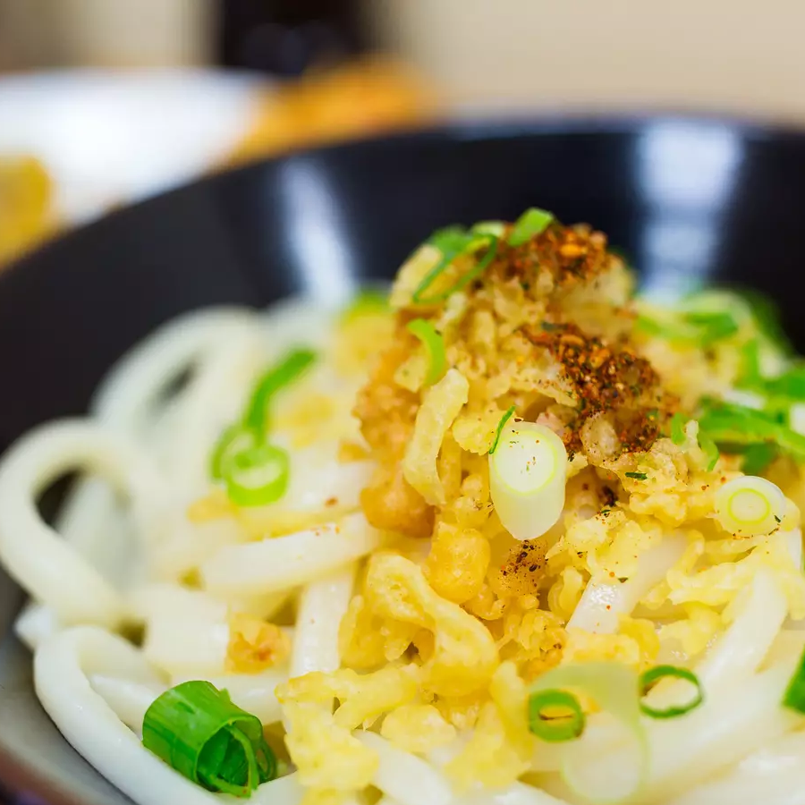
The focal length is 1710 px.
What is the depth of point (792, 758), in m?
0.200
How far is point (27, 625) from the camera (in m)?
0.230
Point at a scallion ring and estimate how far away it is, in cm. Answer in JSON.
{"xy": [207, 740], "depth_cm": 20.4}
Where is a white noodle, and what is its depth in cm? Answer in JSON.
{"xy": [159, 778], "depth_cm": 20.2}
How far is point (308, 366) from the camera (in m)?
0.269
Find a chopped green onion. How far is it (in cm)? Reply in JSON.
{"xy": [614, 705], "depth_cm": 19.1}
